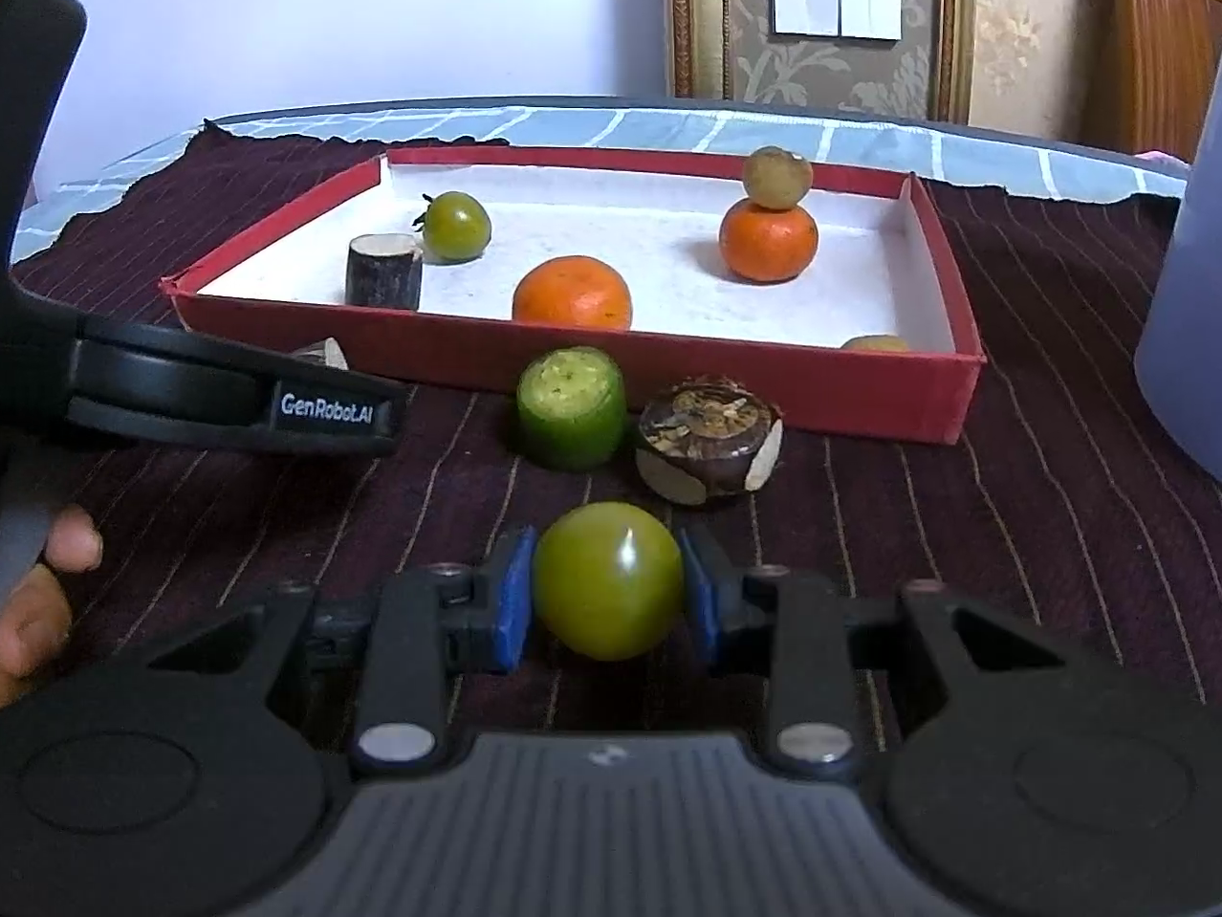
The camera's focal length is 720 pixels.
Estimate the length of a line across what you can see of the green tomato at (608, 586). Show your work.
True size ≈ 3.1 cm
Endpoints: (608, 501), (608, 662)
Size in the image = 662 - 501 = 161 px
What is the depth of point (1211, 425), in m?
0.185
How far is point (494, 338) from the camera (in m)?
0.232
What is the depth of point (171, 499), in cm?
20.6
